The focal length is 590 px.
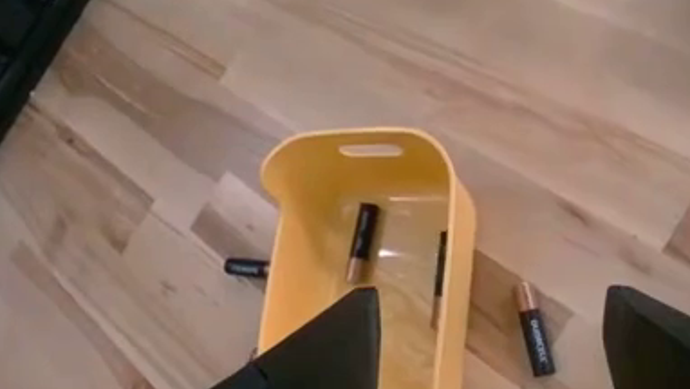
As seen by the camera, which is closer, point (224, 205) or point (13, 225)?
point (224, 205)

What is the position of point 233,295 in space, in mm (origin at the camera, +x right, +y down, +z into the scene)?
(-63, 60, 360)

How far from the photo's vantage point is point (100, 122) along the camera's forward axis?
0.465 m

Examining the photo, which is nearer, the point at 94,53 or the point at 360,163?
the point at 360,163

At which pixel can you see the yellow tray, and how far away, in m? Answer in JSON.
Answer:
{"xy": [409, 359], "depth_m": 0.293}

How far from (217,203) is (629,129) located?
24.8cm

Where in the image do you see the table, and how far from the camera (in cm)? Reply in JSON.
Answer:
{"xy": [615, 120], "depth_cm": 27.0}

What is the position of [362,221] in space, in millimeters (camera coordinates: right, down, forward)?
(11, 15, 321)

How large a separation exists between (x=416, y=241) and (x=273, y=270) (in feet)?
0.245

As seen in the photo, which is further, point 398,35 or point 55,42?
point 55,42

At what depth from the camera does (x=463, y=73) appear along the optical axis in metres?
0.321

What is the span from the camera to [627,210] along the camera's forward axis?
0.256 m

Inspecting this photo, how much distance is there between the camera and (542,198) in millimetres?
279

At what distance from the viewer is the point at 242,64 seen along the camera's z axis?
0.408m

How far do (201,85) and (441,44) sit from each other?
176 millimetres

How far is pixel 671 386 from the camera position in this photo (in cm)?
7.3

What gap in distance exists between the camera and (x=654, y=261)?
0.802 ft

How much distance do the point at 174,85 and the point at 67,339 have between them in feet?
0.603

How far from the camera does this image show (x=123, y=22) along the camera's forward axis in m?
0.483
